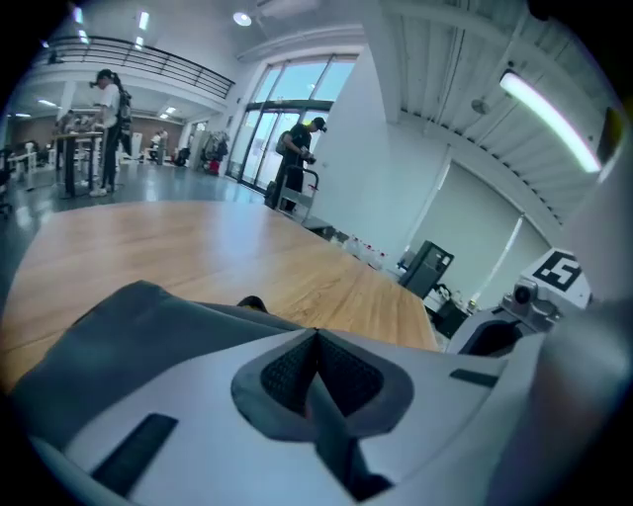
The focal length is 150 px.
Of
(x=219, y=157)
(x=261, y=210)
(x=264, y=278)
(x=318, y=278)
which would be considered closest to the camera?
(x=264, y=278)

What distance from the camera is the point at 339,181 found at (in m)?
2.612

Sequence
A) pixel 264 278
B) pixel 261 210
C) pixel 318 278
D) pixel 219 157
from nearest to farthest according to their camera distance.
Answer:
pixel 264 278 → pixel 318 278 → pixel 261 210 → pixel 219 157

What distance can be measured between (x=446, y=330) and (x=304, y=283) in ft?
9.373

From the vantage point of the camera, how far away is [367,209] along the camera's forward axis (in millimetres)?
2495

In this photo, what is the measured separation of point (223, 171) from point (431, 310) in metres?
6.815

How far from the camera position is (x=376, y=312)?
1.232ft

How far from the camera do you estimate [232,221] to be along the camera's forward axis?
0.500m

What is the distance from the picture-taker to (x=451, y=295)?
6.625ft

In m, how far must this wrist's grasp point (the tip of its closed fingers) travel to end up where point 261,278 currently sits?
0.244

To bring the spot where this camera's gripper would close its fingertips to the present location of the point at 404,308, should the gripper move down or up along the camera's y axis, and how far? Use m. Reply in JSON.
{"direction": "down", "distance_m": 0.132}

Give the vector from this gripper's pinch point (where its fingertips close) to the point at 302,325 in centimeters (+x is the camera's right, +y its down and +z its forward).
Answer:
(-3.1, 7.4, 14.3)

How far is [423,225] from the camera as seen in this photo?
7.187 ft

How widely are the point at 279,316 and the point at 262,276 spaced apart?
4.38 inches

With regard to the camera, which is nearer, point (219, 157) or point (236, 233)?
point (236, 233)

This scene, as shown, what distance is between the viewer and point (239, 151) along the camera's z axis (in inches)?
154.59

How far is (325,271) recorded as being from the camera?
0.469 meters

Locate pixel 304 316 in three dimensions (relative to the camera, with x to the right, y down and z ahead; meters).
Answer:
(-0.021, 0.118, 0.274)

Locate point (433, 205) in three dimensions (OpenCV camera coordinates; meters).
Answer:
(2.001, -0.849, 2.055)

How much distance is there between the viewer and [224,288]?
0.249 meters

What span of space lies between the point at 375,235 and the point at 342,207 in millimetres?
802

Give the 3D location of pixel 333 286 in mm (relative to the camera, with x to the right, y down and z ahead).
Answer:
(53, 87, 412)

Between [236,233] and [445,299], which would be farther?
[445,299]

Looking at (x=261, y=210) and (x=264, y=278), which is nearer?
(x=264, y=278)

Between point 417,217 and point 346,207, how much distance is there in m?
1.255

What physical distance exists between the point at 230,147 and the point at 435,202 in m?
5.859

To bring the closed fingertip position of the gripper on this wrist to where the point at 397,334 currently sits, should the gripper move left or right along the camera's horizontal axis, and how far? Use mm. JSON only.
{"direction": "right", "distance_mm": 200}
